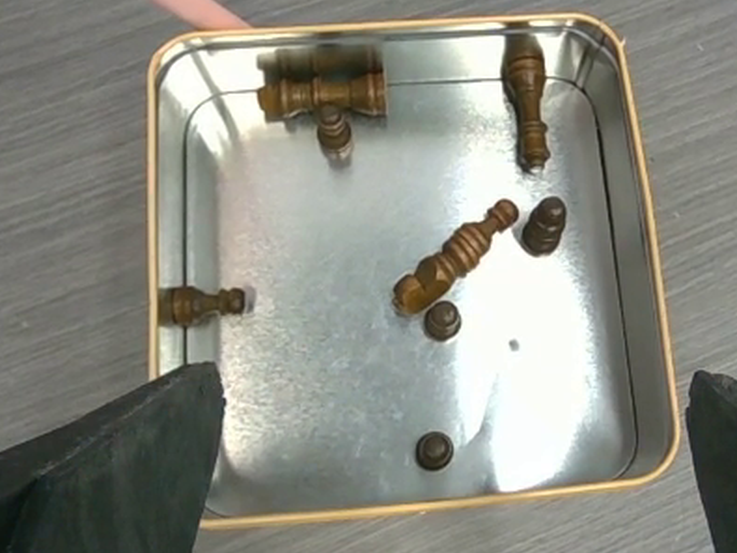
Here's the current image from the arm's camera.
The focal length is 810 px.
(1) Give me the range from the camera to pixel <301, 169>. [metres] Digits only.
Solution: 0.361
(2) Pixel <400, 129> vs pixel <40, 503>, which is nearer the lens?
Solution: pixel <40, 503>
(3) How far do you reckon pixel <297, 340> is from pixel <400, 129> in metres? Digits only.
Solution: 0.104
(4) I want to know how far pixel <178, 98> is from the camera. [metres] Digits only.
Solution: 0.343
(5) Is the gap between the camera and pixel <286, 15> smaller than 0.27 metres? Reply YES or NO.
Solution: NO.
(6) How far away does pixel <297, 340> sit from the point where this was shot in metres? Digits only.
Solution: 0.342
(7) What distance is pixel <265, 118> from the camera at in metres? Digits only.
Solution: 0.365
